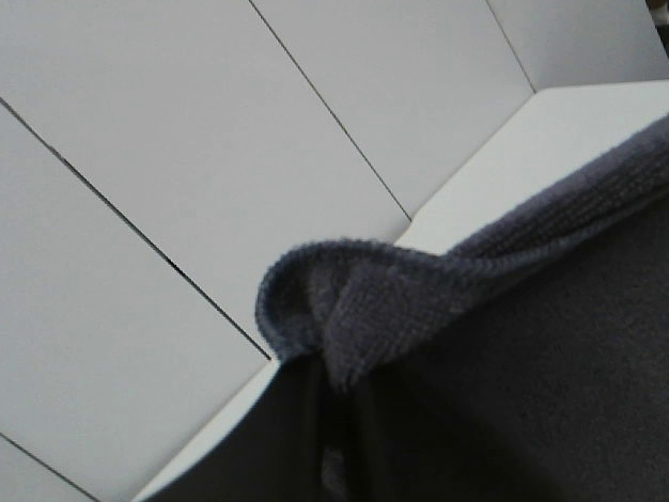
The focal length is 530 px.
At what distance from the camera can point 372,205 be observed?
3.080 feet

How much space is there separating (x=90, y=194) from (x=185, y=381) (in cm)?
31.3

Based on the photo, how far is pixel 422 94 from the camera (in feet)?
3.149

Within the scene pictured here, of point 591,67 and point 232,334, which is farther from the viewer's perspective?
point 591,67

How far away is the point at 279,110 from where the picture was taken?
82.6cm

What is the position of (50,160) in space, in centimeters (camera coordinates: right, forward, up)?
(-37.0, 68.8, 11.8)

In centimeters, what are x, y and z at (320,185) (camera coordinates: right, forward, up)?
(-2.4, 88.0, 11.1)

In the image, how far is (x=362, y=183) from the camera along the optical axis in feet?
3.021

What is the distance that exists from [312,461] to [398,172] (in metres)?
0.916

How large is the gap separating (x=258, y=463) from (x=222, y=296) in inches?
30.72

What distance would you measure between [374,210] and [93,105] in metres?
0.479

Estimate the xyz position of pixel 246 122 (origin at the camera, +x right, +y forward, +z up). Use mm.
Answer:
(-135, 802, 198)

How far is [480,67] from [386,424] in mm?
1047

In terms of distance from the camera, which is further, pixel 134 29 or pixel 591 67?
pixel 591 67

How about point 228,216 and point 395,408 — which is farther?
point 228,216

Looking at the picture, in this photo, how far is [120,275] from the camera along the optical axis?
0.750 meters

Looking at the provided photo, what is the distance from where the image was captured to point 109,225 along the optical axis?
0.734m

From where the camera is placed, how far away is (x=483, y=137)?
3.435ft

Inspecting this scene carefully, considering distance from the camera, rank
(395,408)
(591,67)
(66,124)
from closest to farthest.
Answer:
(395,408)
(66,124)
(591,67)

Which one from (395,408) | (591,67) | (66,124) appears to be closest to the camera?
(395,408)

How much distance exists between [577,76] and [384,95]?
0.518 m

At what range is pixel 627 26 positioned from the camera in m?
1.218

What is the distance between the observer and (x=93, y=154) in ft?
2.328
